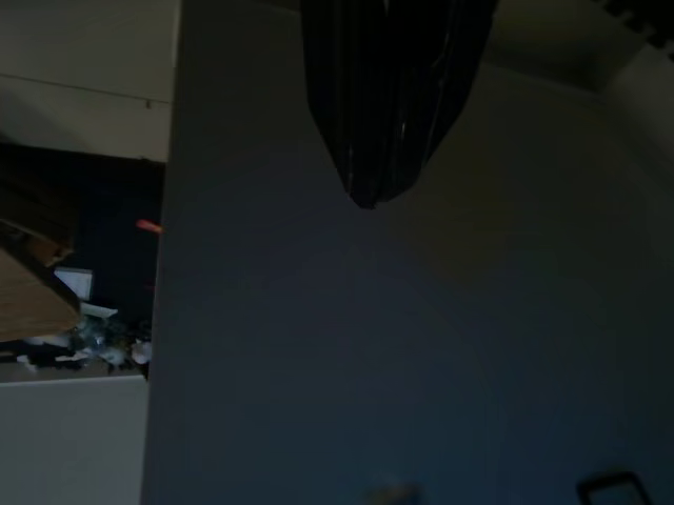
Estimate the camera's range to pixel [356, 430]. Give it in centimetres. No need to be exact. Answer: about 34 centimetres
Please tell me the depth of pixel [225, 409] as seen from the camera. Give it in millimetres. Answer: about 317 millimetres
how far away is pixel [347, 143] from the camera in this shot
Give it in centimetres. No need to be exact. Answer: about 8 centimetres
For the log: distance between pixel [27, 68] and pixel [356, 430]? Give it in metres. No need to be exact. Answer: about 0.95 metres
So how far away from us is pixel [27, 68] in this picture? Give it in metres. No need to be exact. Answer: about 0.83 metres
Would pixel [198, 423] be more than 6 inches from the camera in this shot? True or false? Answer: true
